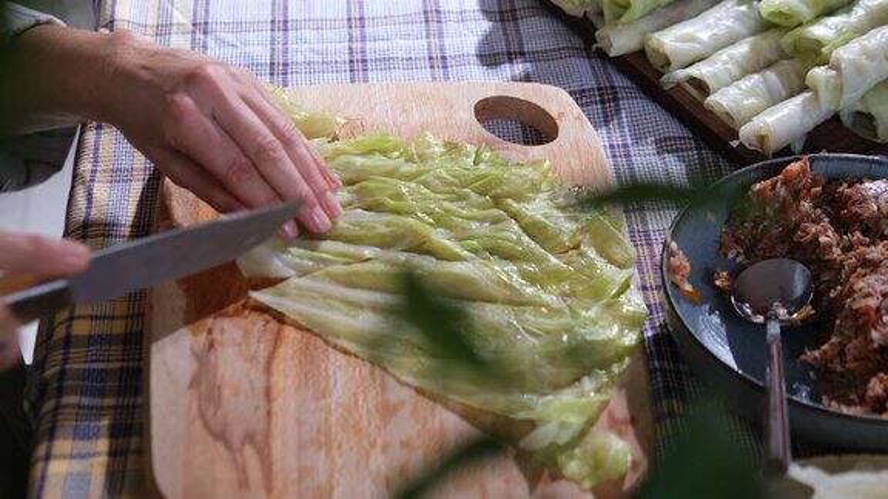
Measure the metal spoon at (776, 310) to the cabbage roll at (729, 63), straight line. Report lengths in cm. Roughly is fine.
approx 25 centimetres
I'm trying to figure out if the cabbage roll at (729, 63) or the metal spoon at (776, 310) is closer to the camera. Which?
The metal spoon, it seems.
Which has the lower depth value, the surface at (563, 395) or the surface at (577, 39)?
The surface at (563, 395).
